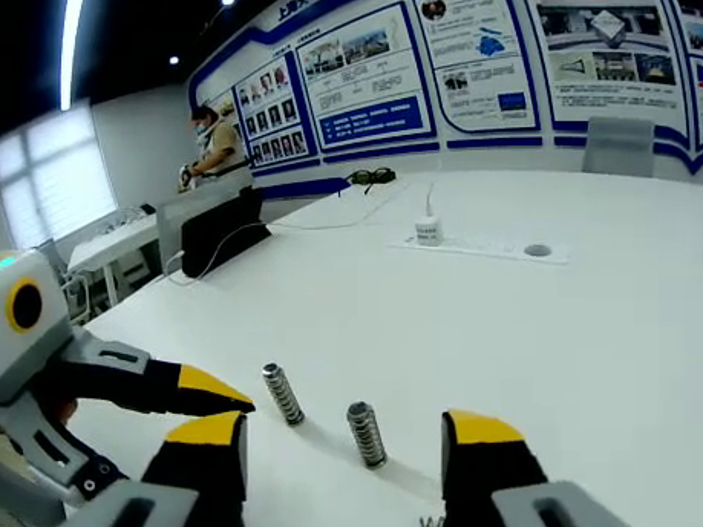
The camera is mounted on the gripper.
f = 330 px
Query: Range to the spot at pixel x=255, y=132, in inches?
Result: About 133.6 in
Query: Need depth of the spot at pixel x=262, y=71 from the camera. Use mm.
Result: About 2856 mm
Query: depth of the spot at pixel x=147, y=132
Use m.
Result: About 3.714 m
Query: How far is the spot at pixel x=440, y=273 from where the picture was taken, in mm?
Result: About 408 mm
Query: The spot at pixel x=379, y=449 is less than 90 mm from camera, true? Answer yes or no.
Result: No
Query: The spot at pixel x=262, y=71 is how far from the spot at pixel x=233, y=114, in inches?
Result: About 32.5 in
